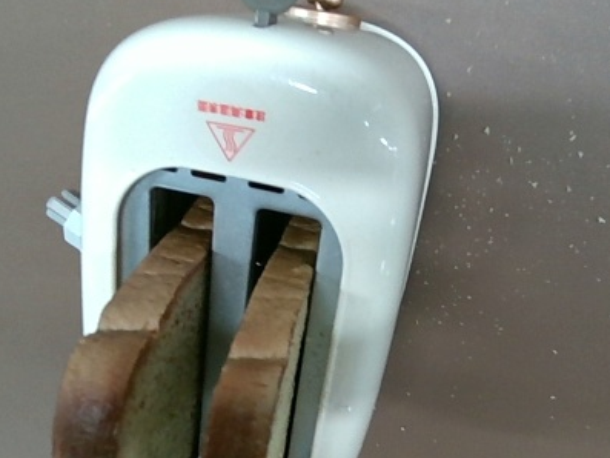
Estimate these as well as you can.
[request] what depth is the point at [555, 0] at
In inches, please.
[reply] 13 in
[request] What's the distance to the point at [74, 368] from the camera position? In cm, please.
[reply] 18 cm
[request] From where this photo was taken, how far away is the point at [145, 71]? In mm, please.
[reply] 212 mm
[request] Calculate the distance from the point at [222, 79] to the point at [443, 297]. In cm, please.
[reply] 24 cm
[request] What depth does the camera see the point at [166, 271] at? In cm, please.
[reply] 22 cm
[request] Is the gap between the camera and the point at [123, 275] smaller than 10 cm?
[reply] no
